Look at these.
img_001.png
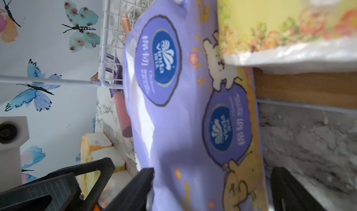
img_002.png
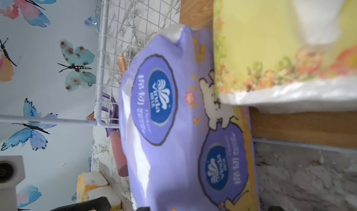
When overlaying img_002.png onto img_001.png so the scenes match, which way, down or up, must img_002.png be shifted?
Up
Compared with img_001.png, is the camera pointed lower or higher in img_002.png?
Higher
